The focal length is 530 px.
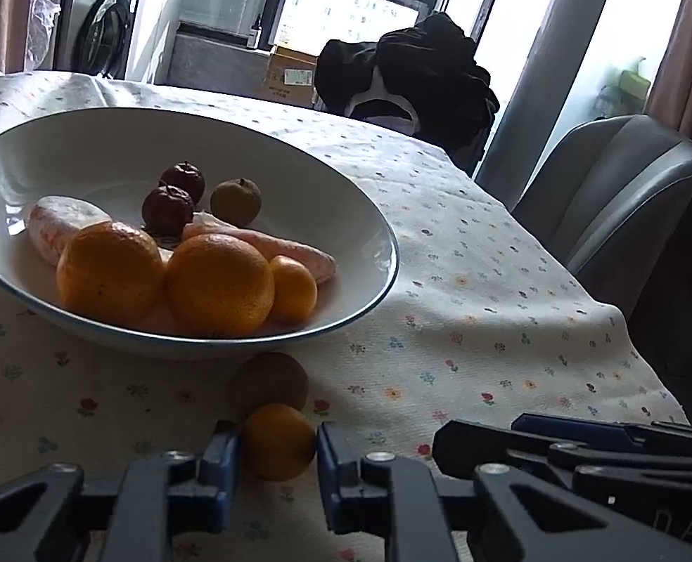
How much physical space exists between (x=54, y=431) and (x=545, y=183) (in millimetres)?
1253

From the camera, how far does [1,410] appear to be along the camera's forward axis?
0.14 m

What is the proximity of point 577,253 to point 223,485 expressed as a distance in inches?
39.13

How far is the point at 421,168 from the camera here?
0.48 metres

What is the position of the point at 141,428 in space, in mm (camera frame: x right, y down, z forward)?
(-68, 49, 160)

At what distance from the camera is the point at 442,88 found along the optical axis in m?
1.14

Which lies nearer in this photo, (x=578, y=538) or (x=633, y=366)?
(x=578, y=538)

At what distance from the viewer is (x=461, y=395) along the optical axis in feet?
0.77

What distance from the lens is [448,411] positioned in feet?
0.73

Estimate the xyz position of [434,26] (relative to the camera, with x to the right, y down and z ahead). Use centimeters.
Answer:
(23.4, -62.7, 117.2)

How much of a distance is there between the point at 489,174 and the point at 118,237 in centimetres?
128.1

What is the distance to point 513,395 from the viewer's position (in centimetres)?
24.8

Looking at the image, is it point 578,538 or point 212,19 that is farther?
point 212,19

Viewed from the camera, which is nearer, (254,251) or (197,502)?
(197,502)

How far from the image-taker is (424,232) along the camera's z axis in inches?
14.20

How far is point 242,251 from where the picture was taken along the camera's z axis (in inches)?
7.23

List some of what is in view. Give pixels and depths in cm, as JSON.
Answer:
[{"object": "small orange", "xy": [277, 442], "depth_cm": 14.1}, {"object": "brown kiwi", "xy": [273, 382], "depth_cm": 17.0}, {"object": "white bowl", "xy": [20, 157], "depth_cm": 22.0}, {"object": "smaller orange", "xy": [292, 289], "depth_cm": 20.8}]

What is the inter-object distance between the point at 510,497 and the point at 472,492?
12mm
